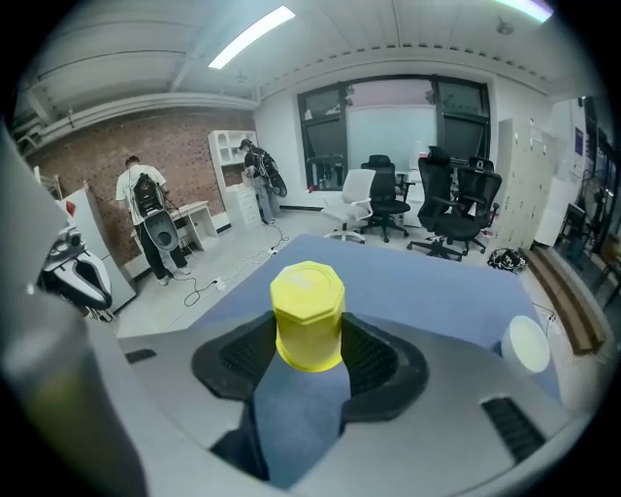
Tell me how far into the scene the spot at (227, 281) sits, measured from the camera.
It's 1.47 meters away.

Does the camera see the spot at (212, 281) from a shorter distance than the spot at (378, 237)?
yes

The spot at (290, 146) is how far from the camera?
That's 2.84 meters.

